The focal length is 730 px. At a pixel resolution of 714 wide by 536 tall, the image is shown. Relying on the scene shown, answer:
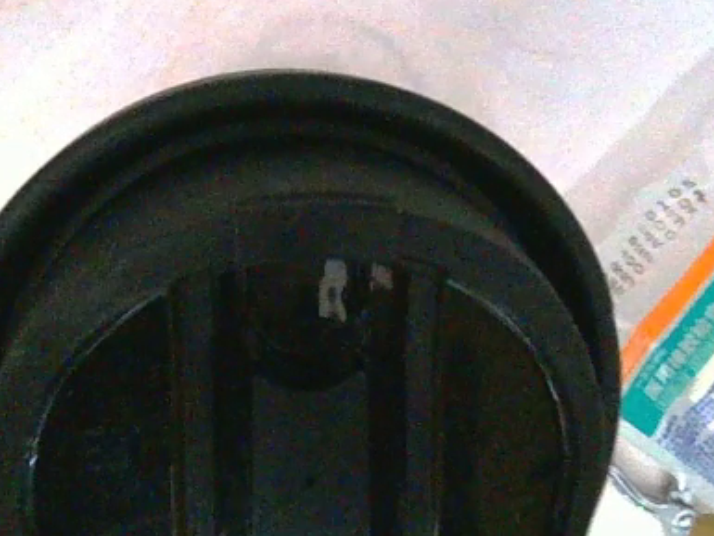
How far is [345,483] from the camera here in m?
0.09

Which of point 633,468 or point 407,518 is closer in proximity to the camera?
point 407,518

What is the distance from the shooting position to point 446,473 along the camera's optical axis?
0.09 metres

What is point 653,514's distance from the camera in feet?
0.69

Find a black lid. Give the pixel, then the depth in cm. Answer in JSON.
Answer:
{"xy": [282, 401], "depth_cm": 8.8}

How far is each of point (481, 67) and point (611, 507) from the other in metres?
0.13

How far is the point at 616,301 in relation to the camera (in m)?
0.18

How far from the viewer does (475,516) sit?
94mm

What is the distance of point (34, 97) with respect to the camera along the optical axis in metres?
0.17

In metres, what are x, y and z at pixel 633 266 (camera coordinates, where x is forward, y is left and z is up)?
(0.183, -0.068, 0.000)

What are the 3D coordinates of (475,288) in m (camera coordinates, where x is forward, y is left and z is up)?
(0.086, -0.014, -0.002)

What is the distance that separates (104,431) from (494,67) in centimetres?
13.1

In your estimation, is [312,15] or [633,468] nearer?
[312,15]

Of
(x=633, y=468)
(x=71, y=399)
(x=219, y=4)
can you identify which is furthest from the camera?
(x=633, y=468)

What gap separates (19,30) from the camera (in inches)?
6.46

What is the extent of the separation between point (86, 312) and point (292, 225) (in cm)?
2.5

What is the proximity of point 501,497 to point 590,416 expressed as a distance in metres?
0.02

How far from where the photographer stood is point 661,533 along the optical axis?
21.2 cm
